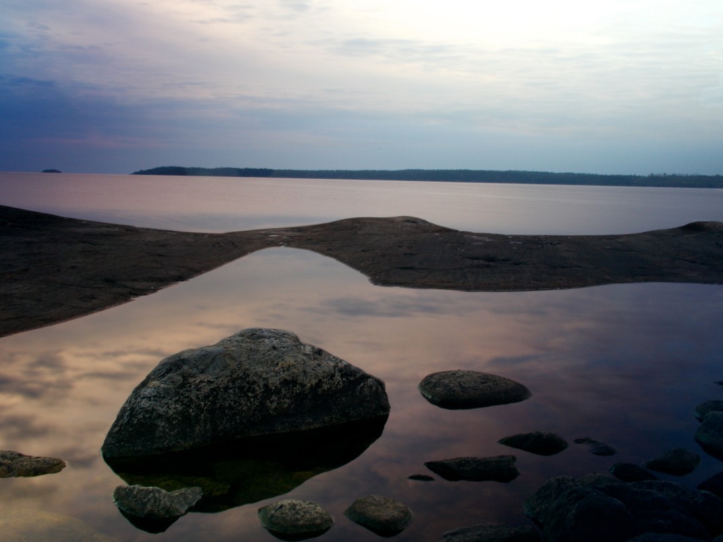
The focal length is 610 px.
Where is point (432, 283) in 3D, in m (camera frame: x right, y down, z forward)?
(1.36, 0.25, 11.72)

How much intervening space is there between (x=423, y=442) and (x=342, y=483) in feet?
3.04

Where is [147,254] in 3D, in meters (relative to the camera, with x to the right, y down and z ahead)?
(-4.69, -0.37, 13.52)

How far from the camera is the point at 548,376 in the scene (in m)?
6.81

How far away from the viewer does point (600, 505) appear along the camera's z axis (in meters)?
3.61

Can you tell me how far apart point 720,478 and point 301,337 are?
5.10 metres

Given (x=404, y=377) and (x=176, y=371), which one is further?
(x=404, y=377)

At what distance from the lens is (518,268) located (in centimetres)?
1281

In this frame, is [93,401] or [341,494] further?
[93,401]

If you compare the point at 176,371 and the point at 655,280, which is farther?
the point at 655,280

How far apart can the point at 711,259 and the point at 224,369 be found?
42.4ft

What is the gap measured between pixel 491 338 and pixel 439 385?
2.19 meters

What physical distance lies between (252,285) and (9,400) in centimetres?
597

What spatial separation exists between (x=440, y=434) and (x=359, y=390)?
0.87 meters

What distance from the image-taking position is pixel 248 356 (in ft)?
18.5

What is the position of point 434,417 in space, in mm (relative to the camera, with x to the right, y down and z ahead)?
(694, 1379, 5753)

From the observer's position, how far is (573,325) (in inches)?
356

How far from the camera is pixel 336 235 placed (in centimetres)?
1688

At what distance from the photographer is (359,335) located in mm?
8283

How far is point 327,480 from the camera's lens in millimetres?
4666

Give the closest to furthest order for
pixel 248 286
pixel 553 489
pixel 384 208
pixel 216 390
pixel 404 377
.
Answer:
1. pixel 553 489
2. pixel 216 390
3. pixel 404 377
4. pixel 248 286
5. pixel 384 208

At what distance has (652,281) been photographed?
12.5m

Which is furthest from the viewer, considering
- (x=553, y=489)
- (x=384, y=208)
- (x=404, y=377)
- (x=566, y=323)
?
(x=384, y=208)
